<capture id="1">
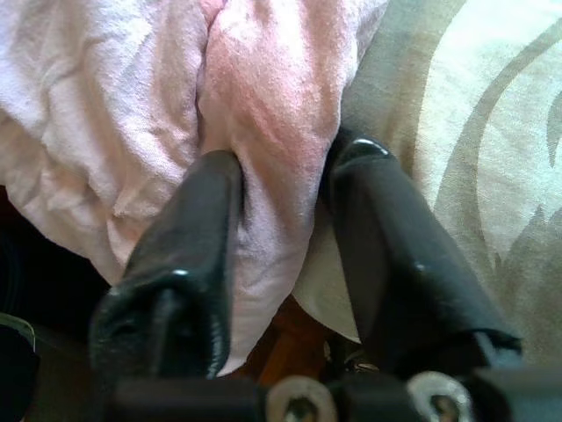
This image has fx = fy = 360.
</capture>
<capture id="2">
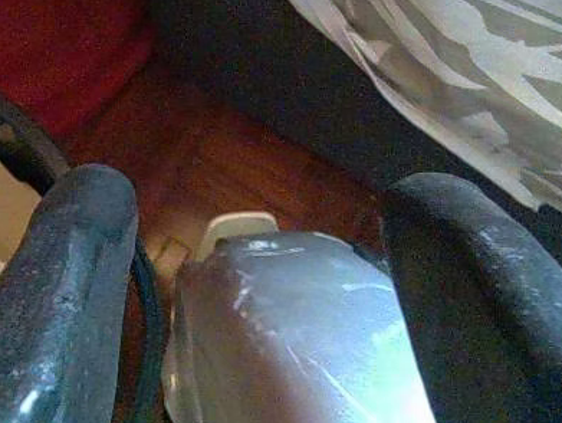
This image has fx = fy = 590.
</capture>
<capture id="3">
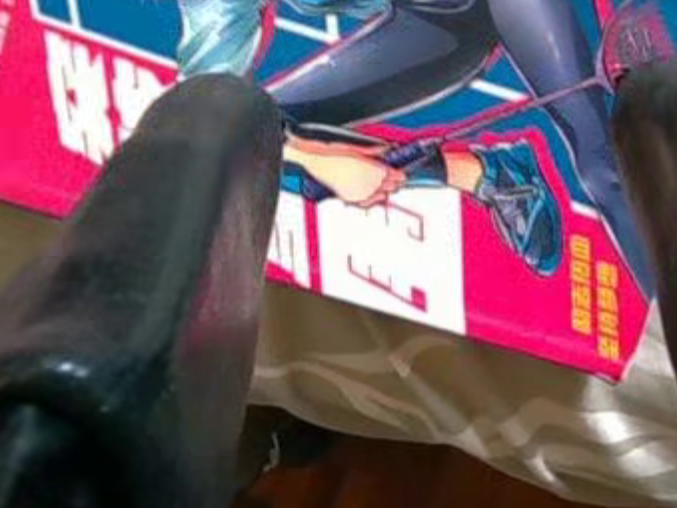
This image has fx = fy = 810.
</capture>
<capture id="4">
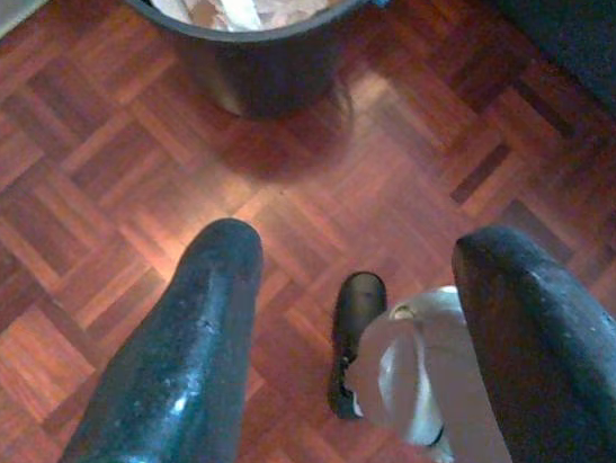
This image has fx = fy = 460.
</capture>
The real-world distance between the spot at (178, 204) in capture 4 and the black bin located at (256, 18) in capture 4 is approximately 28.3 centimeters.
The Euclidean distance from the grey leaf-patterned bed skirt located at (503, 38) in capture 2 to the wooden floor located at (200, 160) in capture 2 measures 35.9 centimeters.
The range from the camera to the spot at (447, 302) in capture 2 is 8.3 centimeters.
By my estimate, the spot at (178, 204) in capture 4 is 66.2 centimeters from the camera.
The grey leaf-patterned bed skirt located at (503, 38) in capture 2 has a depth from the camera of 28.2 centimeters.
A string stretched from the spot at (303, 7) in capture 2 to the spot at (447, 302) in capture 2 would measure 29.3 centimeters.
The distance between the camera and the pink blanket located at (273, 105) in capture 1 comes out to 7.7 centimeters.
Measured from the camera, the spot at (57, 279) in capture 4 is 64.7 centimeters away.
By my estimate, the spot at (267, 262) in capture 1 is 9.6 centimeters from the camera.
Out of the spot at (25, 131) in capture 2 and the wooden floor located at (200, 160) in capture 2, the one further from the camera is the wooden floor located at (200, 160) in capture 2.
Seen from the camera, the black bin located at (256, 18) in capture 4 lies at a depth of 51.5 centimeters.
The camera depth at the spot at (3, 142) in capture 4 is 67.1 centimeters.
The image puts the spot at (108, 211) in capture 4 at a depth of 66.0 centimeters.
